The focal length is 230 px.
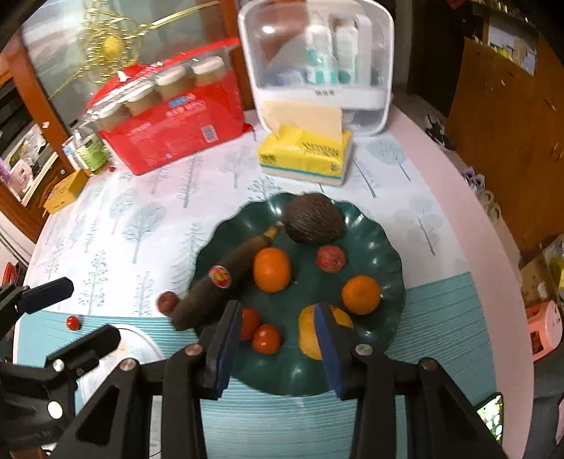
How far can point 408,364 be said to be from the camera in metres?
0.066

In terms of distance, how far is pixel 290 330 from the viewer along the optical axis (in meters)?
0.216

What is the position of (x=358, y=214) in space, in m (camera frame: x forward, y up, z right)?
(0.268, 0.019, 0.095)

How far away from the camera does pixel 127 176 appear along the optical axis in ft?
1.472

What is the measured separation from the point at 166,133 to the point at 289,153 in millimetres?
252

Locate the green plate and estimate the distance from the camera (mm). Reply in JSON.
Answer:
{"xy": [387, 252], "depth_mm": 235}

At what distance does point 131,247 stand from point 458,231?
52.2cm

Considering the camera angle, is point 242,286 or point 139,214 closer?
point 242,286

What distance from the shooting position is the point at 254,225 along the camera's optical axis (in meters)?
0.290

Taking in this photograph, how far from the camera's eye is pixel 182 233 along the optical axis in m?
0.318

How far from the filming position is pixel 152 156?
0.403m

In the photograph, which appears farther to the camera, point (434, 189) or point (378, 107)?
point (378, 107)

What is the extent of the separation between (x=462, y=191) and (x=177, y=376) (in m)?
0.456

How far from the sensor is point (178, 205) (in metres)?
0.355

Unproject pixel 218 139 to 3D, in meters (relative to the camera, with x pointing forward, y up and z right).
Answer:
(0.432, 0.188, -0.131)

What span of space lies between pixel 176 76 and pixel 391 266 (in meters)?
0.438

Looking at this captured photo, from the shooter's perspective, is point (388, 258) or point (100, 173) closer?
point (388, 258)

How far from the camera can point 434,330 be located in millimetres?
197
